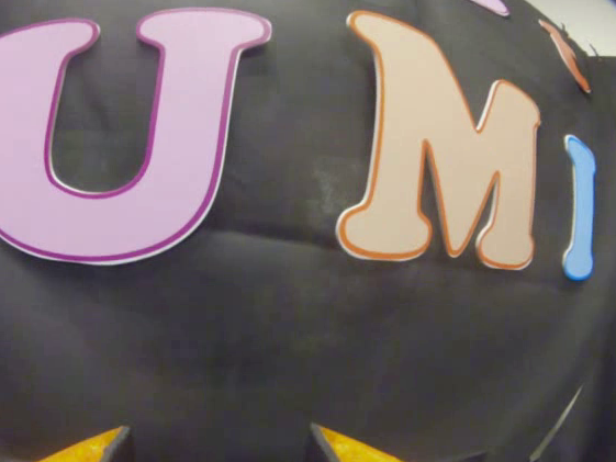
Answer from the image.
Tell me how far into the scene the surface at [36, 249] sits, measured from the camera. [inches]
Roughly 10.7 inches from the viewpoint.
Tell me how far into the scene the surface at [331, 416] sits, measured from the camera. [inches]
Roughly 13.7 inches from the viewpoint.
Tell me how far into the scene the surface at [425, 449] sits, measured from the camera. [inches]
Roughly 15.7 inches from the viewpoint.
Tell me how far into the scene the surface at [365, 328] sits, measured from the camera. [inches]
Roughly 13.7 inches from the viewpoint.
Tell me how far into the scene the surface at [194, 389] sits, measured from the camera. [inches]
Roughly 12.3 inches from the viewpoint.
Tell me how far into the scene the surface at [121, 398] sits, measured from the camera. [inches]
Roughly 11.6 inches from the viewpoint.
